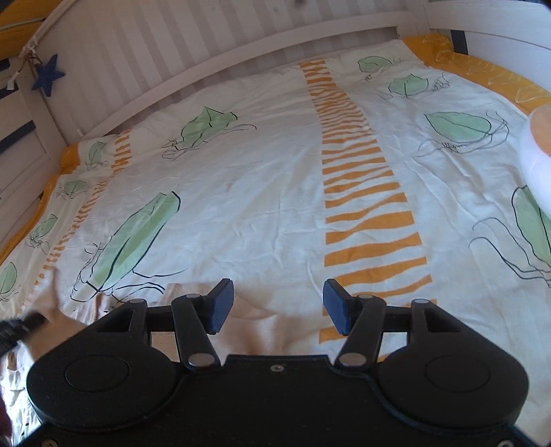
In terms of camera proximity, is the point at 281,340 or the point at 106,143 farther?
the point at 106,143

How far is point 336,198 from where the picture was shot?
31.6 cm

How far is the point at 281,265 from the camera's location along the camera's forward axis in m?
0.263

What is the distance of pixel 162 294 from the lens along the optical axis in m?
0.287

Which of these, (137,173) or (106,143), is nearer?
(137,173)

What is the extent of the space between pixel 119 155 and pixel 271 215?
0.927 metres

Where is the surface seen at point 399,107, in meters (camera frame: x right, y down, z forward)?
(0.253, -0.248, 0.457)

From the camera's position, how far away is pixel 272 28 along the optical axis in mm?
802

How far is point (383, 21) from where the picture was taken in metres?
0.710

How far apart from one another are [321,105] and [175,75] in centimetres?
71.7

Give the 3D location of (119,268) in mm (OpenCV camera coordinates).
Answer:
(-273, 72, 375)

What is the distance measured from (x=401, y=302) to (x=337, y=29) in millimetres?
1012

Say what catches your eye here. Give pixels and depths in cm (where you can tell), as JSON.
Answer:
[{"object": "blue star", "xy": [48, 74]}, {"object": "white sheet", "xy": [269, 192], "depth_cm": 37.2}, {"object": "white slatted headboard", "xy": [193, 65], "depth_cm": 89.2}]

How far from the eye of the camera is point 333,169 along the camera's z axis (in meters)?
0.372

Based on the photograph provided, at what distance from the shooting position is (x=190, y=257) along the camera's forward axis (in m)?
0.322

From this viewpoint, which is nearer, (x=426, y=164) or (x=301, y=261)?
(x=301, y=261)

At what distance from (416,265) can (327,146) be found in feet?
0.953

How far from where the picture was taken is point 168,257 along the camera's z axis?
34.0 centimetres
